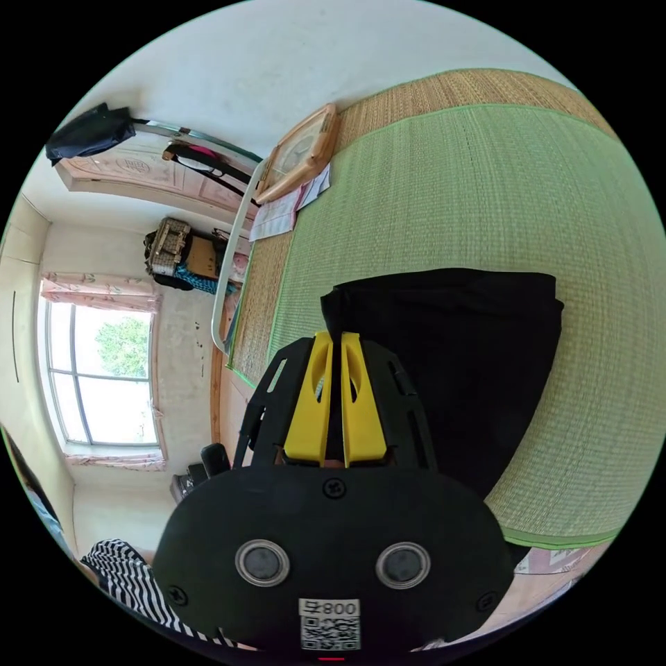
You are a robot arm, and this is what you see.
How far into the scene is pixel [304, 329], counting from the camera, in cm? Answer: It's 50 cm away.
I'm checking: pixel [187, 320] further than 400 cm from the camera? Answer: no
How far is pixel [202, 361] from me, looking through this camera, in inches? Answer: It's 103 in away.
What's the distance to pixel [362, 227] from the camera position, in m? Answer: About 0.40 m.
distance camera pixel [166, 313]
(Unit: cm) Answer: The camera is 210 cm from pixel [166, 313].
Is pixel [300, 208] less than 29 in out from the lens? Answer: yes
